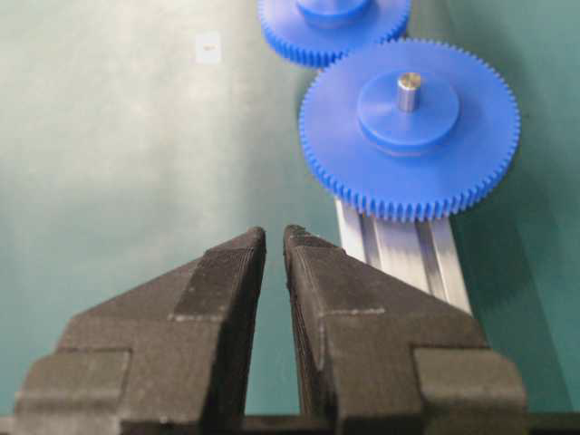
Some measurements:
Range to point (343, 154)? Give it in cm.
32.4 cm
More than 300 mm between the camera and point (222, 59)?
Yes
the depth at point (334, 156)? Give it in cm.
32.4 cm
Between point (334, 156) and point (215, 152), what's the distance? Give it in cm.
10.8 cm
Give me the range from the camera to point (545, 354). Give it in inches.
12.1 in
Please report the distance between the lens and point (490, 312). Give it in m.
0.323 m
